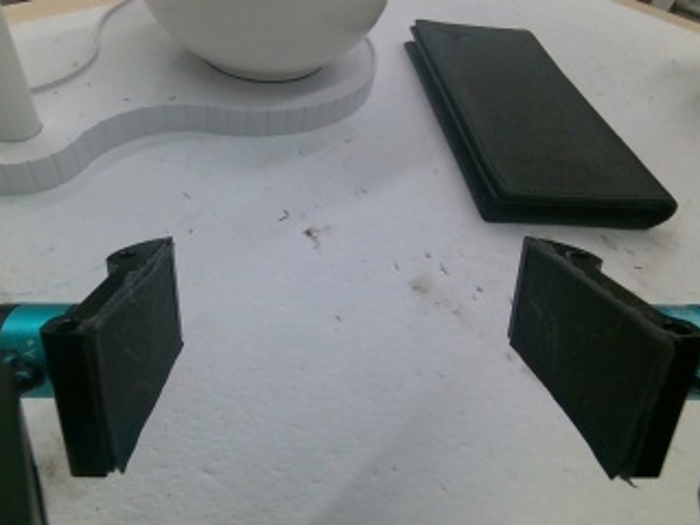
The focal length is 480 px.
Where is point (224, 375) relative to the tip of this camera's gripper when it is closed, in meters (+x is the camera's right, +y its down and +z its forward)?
(-0.040, 0.030, 0.040)

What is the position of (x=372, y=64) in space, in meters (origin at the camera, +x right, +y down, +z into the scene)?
(0.014, -0.122, 0.295)

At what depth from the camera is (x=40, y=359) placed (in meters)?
0.072

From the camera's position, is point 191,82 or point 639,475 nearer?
point 639,475

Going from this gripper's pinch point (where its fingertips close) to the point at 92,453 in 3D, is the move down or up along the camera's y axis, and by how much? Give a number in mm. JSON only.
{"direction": "down", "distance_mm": 22}

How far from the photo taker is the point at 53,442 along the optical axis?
121 millimetres

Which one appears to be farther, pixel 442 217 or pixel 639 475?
pixel 442 217

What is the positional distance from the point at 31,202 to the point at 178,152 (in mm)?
69

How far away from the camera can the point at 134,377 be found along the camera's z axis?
0.078m

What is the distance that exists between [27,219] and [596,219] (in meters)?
0.256

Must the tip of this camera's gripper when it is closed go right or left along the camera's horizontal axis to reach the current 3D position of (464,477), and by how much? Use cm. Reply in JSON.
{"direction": "right", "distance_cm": 3.6}

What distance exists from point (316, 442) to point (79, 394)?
92mm

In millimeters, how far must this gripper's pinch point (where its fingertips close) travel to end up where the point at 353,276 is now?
80

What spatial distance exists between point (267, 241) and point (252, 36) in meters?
0.099

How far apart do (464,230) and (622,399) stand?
15.2 centimetres

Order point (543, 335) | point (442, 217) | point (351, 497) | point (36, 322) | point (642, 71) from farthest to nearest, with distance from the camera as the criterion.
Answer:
1. point (642, 71)
2. point (442, 217)
3. point (351, 497)
4. point (543, 335)
5. point (36, 322)

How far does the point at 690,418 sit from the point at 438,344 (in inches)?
3.64

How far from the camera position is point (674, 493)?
0.161 m

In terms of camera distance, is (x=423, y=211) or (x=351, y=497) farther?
(x=423, y=211)

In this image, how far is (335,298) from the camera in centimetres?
18.4

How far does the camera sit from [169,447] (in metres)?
0.135

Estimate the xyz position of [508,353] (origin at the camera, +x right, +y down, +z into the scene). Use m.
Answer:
(0.059, 0.034, 0.184)

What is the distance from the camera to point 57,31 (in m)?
0.265

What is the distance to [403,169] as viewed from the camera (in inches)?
9.83

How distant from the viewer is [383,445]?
0.150 meters

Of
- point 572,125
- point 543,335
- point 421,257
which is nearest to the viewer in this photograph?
point 543,335

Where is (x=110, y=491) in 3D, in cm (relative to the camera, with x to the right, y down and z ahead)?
(-6.6, 6.3, 12.4)
